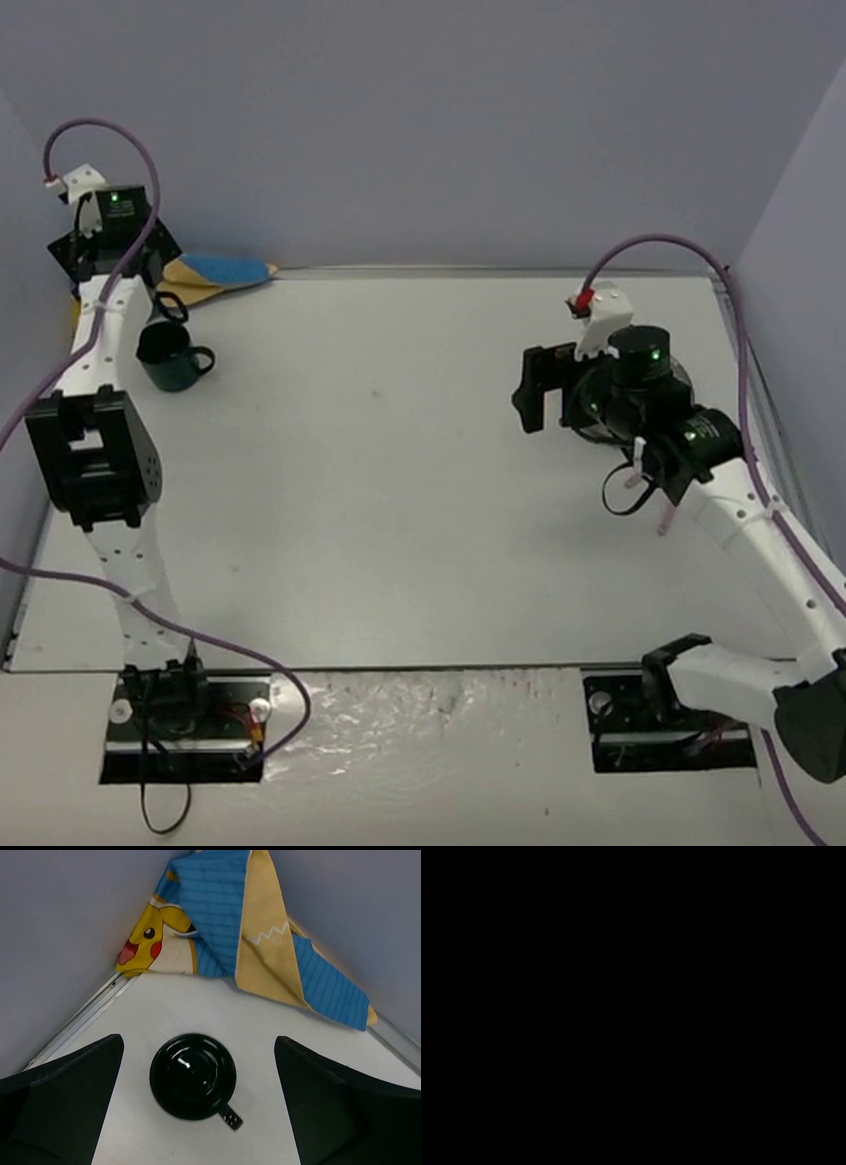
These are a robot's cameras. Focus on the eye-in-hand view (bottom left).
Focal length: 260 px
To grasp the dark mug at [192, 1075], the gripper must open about 3.5 in.
